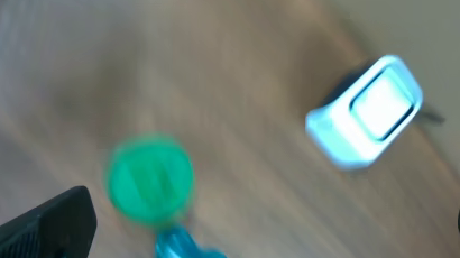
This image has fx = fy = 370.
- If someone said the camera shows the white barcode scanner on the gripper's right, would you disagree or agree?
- agree
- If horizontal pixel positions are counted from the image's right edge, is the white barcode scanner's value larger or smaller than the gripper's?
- smaller
